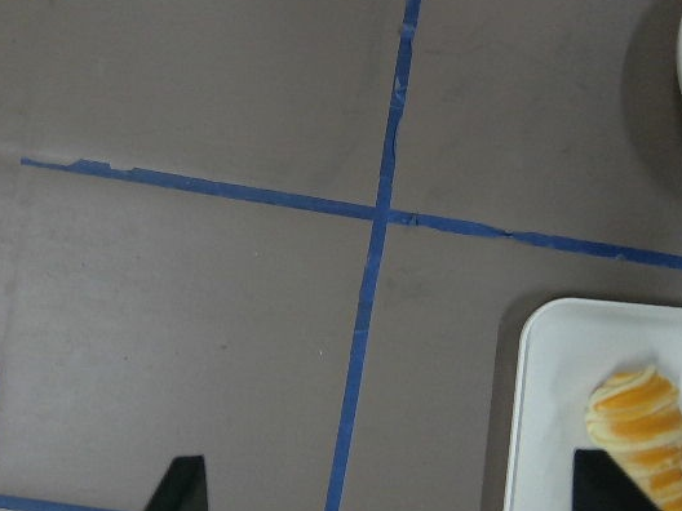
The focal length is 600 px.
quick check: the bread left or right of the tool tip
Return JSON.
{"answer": "right"}
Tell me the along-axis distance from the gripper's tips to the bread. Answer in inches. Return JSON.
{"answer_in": 8.9}
